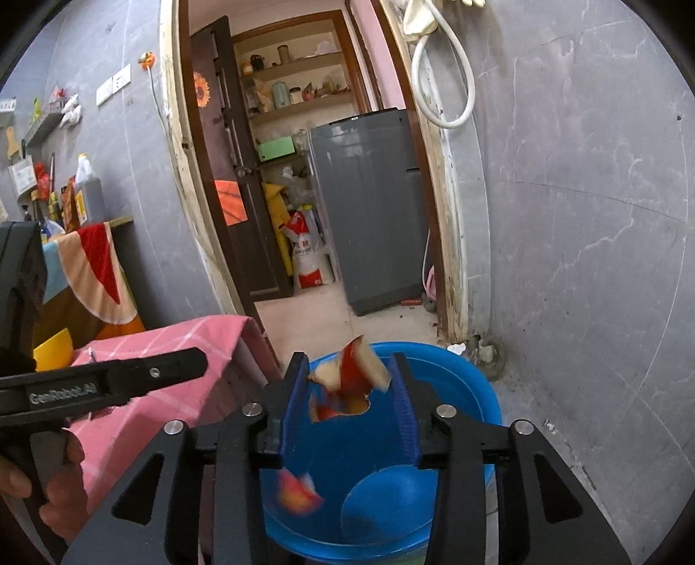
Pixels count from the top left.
Say which is nearer to the lens: pixel <193, 336> or the red wrapper near <348, 383>.
The red wrapper near <348, 383> sits closer.

quick q: pixel <394, 243> farther from cam than the blue basin near <456, 378>?
yes

Check: pixel <439, 373> nearer than 5 inches to camera?
no

Estimate how far from the lens pixel <234, 366> is.
Estimated at 12.3 inches.

what depth is pixel <305, 260> at
Roughly 64.2 inches from the viewpoint.

